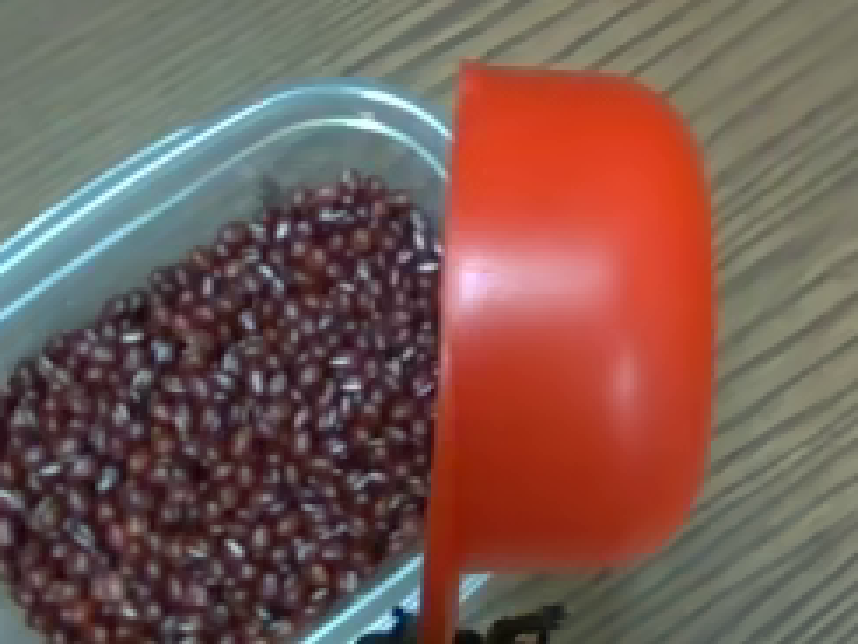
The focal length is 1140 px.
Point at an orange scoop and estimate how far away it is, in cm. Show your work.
Position in the image: (576, 274)
Edge pixels: (441, 391), (707, 409)
Apparent span = √((707 − 441)² + (409 − 391)²) = 267 px
Real span ≈ 2.5 cm
Distance = focal length × real span / apparent span = 1140 × 2.5 / 267 = 10.7 cm
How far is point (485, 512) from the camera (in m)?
0.101
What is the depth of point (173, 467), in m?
0.266
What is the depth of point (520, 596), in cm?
30.9
